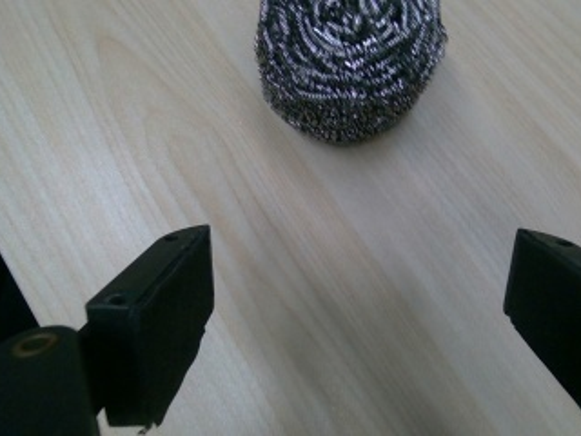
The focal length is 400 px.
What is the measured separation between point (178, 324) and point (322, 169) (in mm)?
83

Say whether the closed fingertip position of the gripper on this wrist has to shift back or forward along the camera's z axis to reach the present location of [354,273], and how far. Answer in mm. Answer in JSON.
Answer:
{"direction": "forward", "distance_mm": 25}

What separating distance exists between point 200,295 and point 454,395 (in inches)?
3.69

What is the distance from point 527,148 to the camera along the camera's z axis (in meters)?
0.14

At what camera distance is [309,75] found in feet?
0.37

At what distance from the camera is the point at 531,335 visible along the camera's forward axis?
0.08 m

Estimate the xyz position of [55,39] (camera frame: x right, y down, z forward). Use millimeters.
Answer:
(-91, -70, 160)

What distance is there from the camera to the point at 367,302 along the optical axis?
0.441 ft

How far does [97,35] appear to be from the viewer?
0.16 m

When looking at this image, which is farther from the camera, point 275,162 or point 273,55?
point 275,162

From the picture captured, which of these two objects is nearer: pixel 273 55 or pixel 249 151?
pixel 273 55

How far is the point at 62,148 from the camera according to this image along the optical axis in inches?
5.98

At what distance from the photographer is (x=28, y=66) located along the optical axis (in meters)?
0.16

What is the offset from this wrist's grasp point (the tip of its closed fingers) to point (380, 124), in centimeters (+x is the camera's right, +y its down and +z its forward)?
(1.2, -3.7, 1.6)

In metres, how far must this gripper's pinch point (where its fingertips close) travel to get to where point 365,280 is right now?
0.03

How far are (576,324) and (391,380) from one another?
7.2cm

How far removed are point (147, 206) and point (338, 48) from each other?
0.09 meters

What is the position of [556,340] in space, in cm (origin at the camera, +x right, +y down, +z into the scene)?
(5.3, 2.5, 7.5)

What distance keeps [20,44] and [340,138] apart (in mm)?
131

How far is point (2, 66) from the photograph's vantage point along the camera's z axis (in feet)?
0.52

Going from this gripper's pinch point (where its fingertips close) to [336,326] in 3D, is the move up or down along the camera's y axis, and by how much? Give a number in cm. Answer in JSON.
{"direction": "down", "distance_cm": 3.0}

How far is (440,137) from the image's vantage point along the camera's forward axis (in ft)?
0.47

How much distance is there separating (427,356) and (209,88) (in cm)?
12.5

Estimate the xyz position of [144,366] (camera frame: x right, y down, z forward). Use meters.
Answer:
(-0.024, 0.024, 0.066)

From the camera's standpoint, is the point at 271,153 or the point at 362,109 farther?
the point at 271,153
